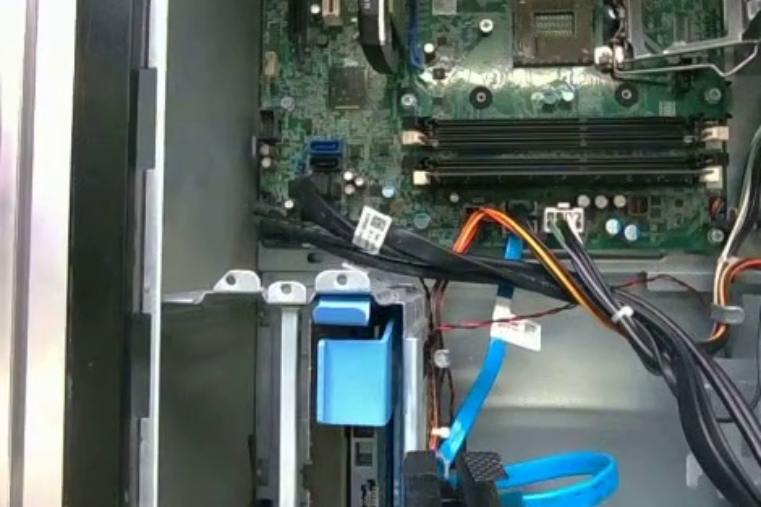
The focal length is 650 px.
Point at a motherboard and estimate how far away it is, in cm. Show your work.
Pixel: (502, 25)
Endpoints: (265, 30), (731, 47)
Span in pixels = sqrt((731 - 265)^2 + (47 - 30)^2) = 466 px
Actual span: about 23.8 cm
Distance = focal length * actual span / span in pixels = 650 * 23.8 / 466 = 33.2 cm
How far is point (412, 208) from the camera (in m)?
0.337
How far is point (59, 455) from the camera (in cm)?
37.6
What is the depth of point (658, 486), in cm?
33.7
